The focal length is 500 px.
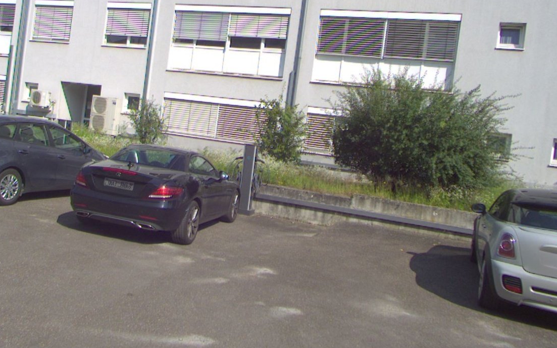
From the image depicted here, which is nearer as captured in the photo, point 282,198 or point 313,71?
point 282,198

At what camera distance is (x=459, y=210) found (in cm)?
1055

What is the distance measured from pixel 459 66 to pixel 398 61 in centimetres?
172

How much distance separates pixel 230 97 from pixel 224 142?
59.7 inches

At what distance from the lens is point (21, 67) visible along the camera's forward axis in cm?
1884

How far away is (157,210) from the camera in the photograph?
21.3ft

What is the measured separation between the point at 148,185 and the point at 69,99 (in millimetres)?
14638

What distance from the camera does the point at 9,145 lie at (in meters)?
7.79

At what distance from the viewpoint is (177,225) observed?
21.8 ft

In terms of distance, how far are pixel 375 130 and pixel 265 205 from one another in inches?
115

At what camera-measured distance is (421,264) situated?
812 cm

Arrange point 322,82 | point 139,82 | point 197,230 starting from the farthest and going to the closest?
point 139,82
point 322,82
point 197,230

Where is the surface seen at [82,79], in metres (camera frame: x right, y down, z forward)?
(-7.57, -3.49, 18.32)

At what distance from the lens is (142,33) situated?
17847mm

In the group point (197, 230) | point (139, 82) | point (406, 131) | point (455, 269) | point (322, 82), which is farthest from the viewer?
point (139, 82)

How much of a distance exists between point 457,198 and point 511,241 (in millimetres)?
4861

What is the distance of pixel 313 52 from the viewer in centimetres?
1635

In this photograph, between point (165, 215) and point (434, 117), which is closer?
point (165, 215)

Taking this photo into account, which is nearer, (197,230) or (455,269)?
(197,230)

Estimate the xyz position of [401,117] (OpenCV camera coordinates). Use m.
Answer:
(2.54, -1.16, 10.84)

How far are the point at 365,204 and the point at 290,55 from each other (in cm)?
741

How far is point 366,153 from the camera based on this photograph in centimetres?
1197

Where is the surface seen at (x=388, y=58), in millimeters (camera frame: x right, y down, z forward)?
(3357, -3470, 15852)
